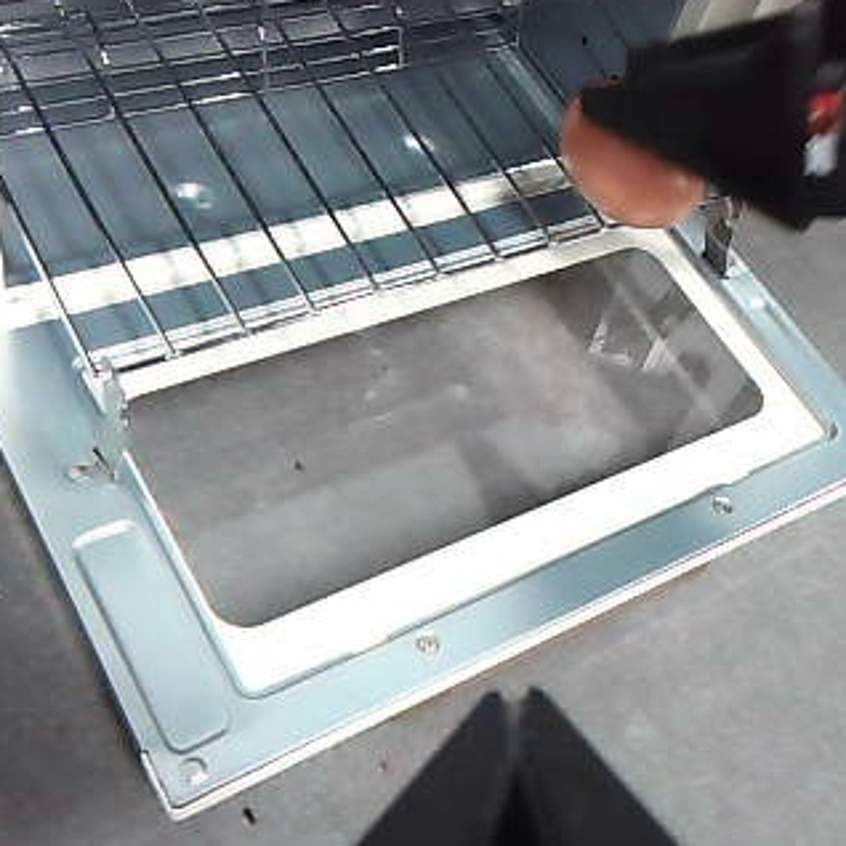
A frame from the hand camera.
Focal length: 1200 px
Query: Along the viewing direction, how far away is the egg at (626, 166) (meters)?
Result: 0.387
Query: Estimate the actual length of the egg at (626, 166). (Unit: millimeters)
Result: 48
